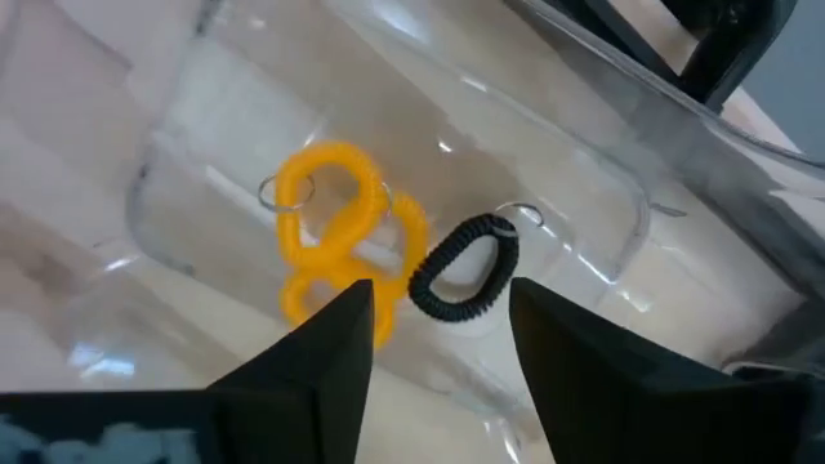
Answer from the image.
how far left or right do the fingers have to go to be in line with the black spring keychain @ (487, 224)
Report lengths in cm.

right: 2.7 cm

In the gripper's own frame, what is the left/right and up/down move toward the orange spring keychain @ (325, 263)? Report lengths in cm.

left: 5.2 cm; down: 3.2 cm

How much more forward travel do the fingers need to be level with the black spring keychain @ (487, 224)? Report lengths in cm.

9.8 cm

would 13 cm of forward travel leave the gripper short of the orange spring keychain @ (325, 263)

nope

